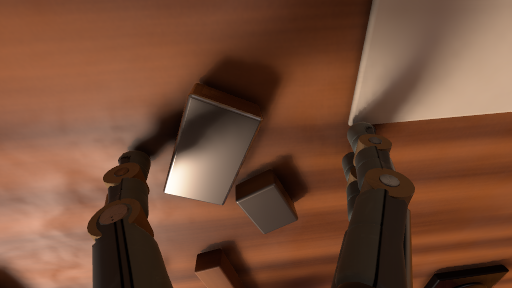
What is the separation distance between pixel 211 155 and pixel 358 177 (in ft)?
0.218

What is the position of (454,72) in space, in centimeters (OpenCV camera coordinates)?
(10.5, -3.8, 10.9)

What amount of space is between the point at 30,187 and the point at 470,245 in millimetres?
377

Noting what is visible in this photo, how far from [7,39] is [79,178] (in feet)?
0.247

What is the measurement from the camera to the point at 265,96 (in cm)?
10.9

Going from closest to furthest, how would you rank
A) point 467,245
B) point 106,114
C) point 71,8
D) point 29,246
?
point 71,8
point 106,114
point 29,246
point 467,245

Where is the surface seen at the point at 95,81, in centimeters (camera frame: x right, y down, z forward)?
(-7.6, -3.0, 9.7)

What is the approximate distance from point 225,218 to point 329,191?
0.080 meters

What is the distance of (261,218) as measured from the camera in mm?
135

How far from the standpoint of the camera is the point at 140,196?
8.6 centimetres

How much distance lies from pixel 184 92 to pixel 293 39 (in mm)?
59

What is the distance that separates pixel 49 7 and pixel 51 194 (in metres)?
0.108

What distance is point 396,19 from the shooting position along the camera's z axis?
0.093 m

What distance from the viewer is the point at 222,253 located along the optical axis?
17.1 cm

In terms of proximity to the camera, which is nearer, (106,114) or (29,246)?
(106,114)

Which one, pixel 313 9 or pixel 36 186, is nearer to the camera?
pixel 313 9

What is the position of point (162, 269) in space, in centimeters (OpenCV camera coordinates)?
(-2.8, 3.8, 6.1)

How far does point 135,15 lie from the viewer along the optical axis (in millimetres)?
86

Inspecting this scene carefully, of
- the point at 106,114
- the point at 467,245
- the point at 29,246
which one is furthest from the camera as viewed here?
the point at 467,245

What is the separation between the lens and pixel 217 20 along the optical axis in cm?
9.0

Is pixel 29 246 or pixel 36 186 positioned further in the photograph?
pixel 29 246

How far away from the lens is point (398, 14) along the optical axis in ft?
0.301

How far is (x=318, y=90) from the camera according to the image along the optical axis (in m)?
0.110
